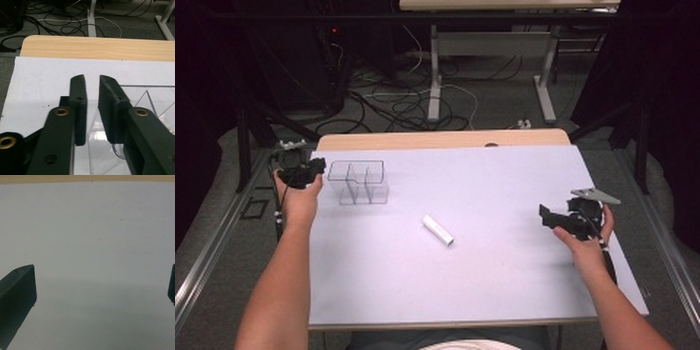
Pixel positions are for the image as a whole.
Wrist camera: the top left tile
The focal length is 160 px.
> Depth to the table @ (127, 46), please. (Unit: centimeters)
38
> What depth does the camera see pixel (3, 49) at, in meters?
1.10
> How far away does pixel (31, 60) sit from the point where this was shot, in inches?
11
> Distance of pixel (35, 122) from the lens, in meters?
0.22
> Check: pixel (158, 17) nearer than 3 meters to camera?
yes
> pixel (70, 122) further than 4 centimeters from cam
yes
